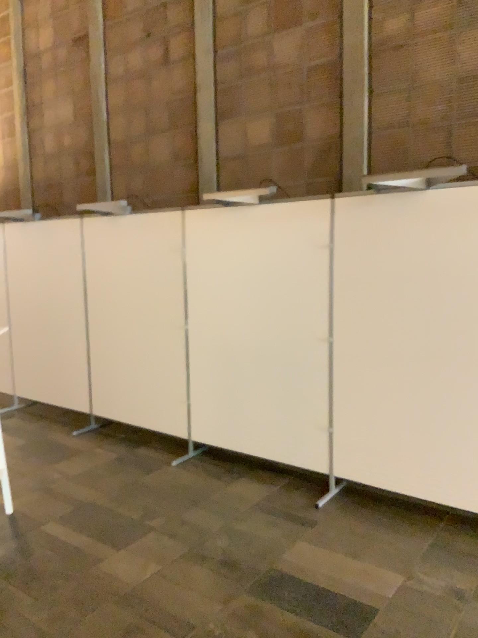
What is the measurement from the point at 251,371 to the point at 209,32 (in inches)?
100

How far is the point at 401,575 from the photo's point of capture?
8.72ft

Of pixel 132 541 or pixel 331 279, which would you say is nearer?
pixel 132 541

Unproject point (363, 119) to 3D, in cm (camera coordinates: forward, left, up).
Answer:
(338, -79, 121)

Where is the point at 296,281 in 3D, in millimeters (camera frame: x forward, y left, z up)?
(3545, -386, 201)

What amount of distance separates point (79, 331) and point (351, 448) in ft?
9.01

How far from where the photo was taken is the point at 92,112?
195 inches

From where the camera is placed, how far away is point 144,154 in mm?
4559

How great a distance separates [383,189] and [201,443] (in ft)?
7.71

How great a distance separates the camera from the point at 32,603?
2.49 m

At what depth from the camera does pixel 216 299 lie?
12.9 feet

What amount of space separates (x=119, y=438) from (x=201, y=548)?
1.88 metres

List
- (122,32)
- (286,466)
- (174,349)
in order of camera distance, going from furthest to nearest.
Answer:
(122,32), (174,349), (286,466)

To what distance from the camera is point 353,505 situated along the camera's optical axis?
3.39 metres

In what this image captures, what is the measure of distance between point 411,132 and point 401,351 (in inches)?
52.0

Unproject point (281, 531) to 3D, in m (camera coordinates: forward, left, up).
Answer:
(3.09, -0.25, -1.26)

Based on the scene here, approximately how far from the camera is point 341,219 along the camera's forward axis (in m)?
3.32

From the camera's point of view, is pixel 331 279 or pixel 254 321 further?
pixel 254 321

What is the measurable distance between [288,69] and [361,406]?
2.31 metres

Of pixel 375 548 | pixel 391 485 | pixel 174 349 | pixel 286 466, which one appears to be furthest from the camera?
pixel 174 349

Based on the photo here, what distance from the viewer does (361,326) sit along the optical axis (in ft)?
10.8

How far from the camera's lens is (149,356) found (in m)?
4.44

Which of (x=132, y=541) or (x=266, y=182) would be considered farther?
(x=266, y=182)
